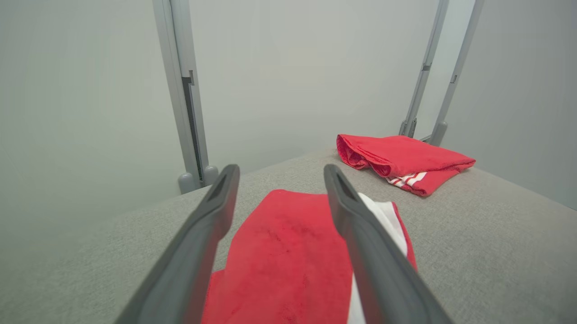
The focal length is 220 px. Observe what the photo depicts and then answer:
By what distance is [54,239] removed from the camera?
0.842 feet

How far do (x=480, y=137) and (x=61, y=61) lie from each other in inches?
55.84

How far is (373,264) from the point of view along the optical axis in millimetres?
62

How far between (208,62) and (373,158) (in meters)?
0.43

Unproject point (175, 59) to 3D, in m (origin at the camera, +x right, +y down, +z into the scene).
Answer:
(-0.249, -0.212, 0.485)

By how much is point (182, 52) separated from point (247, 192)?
0.37 metres

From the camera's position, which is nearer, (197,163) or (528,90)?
(197,163)

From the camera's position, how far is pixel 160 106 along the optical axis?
501mm

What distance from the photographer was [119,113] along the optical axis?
46.2 centimetres

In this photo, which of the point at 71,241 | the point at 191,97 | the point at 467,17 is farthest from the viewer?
the point at 467,17

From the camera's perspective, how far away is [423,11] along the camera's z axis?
867mm

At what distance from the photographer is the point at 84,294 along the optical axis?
0.19 meters

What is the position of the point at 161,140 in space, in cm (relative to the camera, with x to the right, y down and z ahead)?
(-30.6, -3.4, 53.1)

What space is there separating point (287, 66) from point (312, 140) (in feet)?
0.94

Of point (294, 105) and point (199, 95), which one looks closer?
point (199, 95)

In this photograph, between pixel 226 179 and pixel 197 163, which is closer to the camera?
pixel 226 179

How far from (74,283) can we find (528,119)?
133.6 centimetres

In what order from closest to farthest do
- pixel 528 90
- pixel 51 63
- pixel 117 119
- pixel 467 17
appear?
1. pixel 51 63
2. pixel 117 119
3. pixel 528 90
4. pixel 467 17

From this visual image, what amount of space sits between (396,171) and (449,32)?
0.99m

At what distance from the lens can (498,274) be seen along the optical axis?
8.59 inches

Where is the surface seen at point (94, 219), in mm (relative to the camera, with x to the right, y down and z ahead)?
(-461, 156, 513)

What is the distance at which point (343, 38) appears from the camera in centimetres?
71.0

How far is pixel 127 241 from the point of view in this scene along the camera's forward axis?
0.825ft
